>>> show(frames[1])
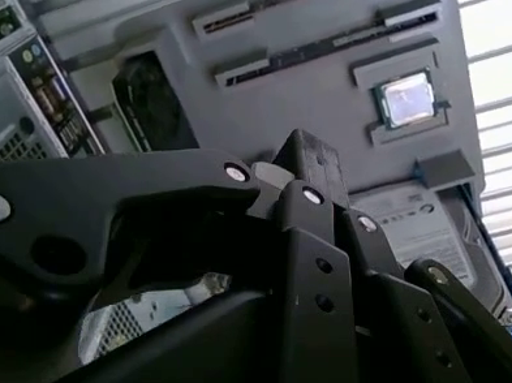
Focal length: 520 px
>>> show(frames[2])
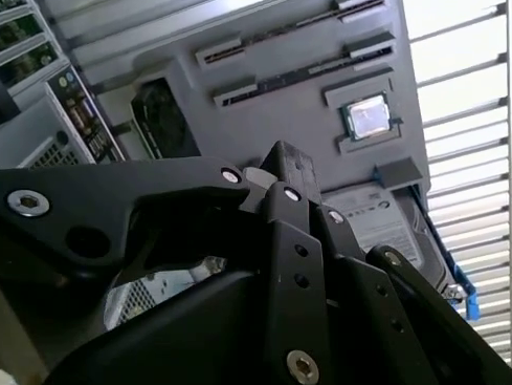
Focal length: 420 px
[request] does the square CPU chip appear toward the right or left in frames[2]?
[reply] Right.
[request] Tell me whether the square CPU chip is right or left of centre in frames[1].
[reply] Right.
